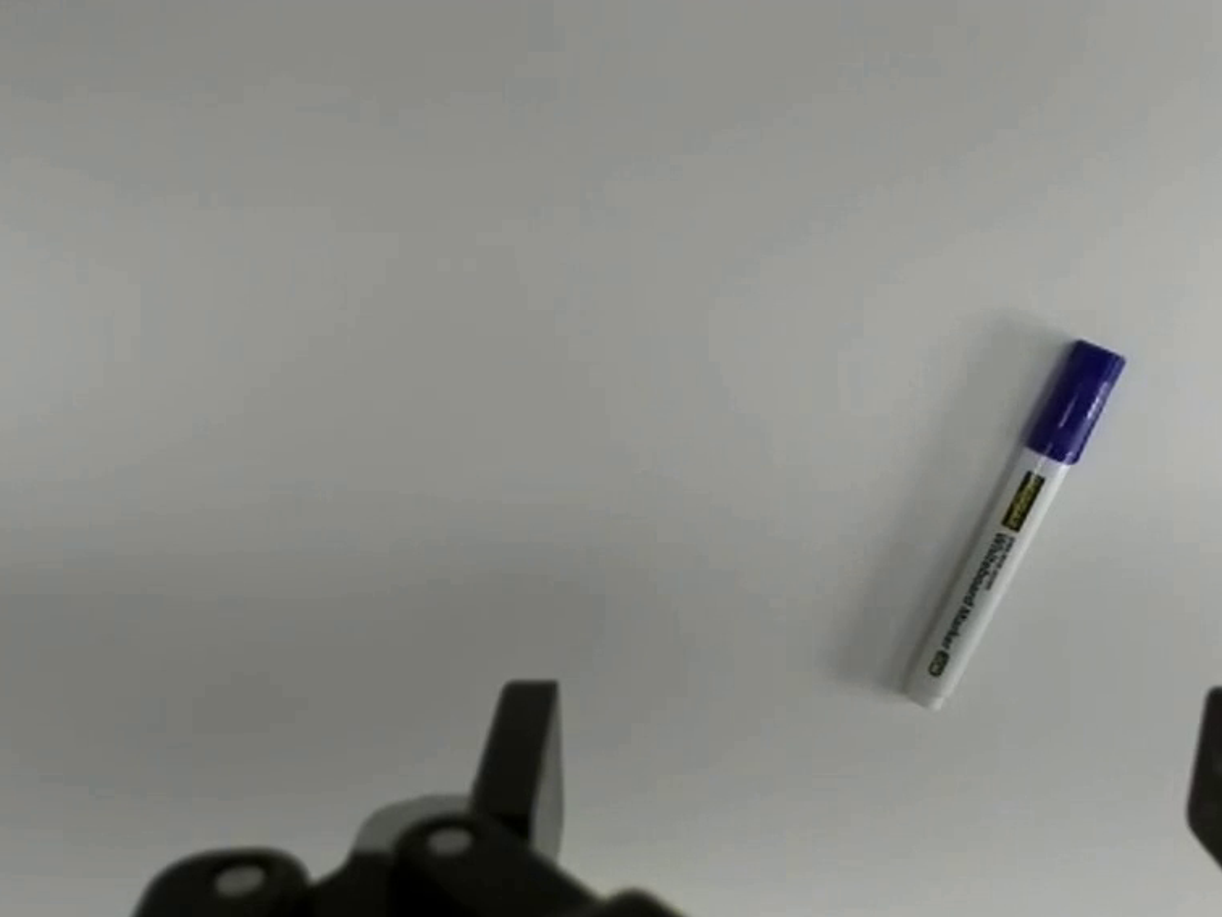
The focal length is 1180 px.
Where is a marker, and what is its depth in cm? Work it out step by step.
Pixel: (1090, 368)
Edge pixels: (922, 702), (1102, 348)
Size in the image = √((1102 − 922)² + (702 − 348)²) = 397 px
Physical size ≈ 13.1 cm
Distance from the camera = focal length × physical size / size in the image = 1180 × 13.1 / 397 = 38.9 cm
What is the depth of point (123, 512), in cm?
34.9
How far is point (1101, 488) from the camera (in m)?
0.406
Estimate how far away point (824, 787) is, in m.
0.432
